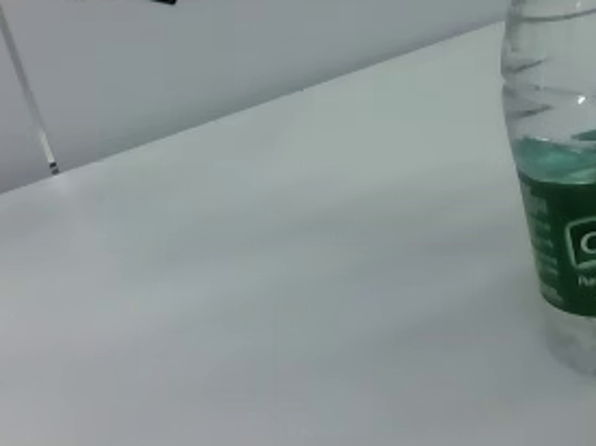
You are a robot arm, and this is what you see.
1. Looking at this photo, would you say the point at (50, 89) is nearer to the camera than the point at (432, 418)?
No.
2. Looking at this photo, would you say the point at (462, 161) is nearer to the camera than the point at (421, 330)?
No.
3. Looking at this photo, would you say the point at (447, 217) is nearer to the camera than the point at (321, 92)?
Yes.
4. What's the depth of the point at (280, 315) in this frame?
Approximately 59.8 centimetres.
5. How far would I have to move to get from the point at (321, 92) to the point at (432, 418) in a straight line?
Approximately 42.7 centimetres.
